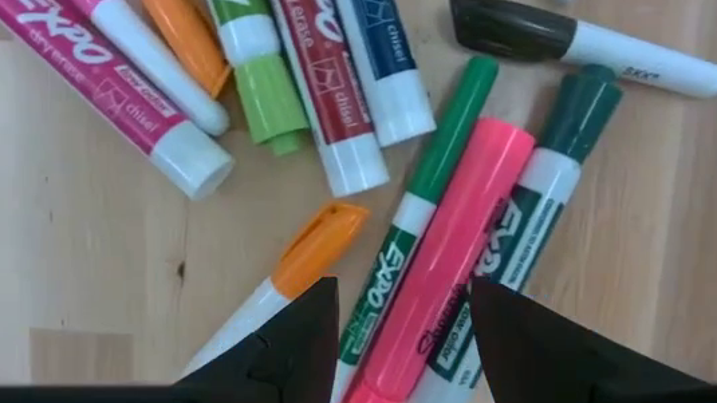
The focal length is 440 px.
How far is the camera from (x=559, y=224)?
0.143 m

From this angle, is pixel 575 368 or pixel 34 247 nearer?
pixel 575 368

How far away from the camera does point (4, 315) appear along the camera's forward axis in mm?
152

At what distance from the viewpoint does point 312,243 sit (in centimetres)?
13.9

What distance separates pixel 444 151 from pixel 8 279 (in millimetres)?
156

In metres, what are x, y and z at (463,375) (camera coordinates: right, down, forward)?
(0.033, 0.054, 0.133)

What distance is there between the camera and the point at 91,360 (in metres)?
0.153

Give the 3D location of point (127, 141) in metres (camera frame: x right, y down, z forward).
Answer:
(-0.077, -0.020, 0.146)

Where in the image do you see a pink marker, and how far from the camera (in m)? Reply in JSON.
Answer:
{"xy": [432, 280], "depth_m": 0.133}

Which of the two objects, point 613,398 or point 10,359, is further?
point 10,359

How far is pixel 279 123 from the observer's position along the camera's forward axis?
0.428ft

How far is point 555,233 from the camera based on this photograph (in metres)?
0.144

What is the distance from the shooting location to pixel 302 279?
0.455 feet

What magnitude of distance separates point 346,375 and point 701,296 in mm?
123

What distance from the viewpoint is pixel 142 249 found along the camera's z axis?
0.487 ft

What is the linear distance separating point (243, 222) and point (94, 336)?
69 millimetres

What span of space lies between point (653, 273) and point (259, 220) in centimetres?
13.4

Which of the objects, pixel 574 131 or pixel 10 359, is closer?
pixel 574 131
